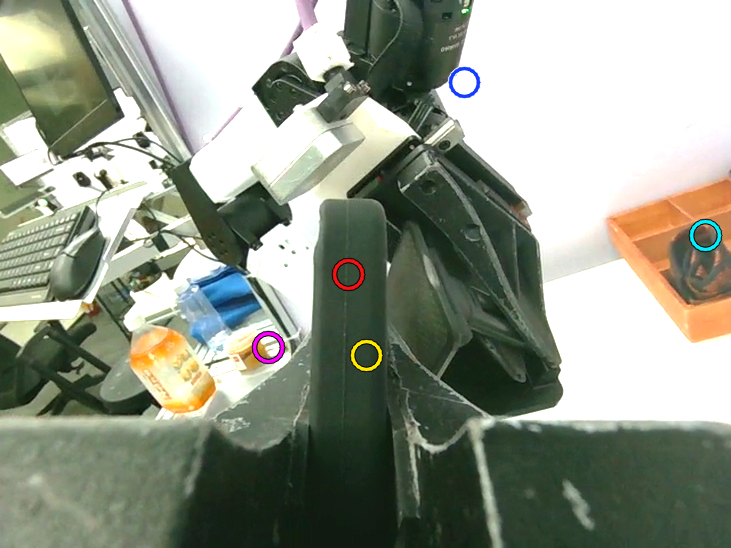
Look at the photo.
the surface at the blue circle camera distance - 69.5 centimeters
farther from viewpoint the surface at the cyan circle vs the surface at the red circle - the surface at the cyan circle
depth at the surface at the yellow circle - 9.1 centimeters
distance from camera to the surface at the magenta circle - 96.5 centimeters
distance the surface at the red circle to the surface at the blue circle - 66.9 centimeters
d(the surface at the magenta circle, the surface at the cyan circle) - 72.8 centimeters
